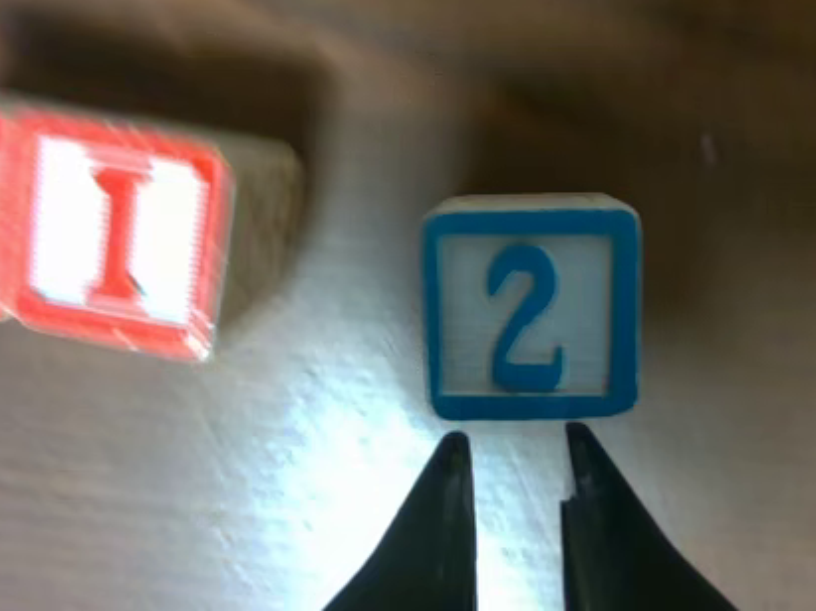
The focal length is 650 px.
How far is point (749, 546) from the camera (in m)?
0.12
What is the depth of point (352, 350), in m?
0.12
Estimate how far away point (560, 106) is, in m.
0.12
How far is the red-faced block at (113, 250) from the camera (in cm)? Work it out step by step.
Physical size ≈ 3.0 cm
Opposite edges: (101, 342), (130, 129)
Size in the image = √((130 - 101)² + (342 - 129)²) = 215 px
Depth = focal length × physical size / size in the image = 650 × 3.0 / 215 = 9.1 cm
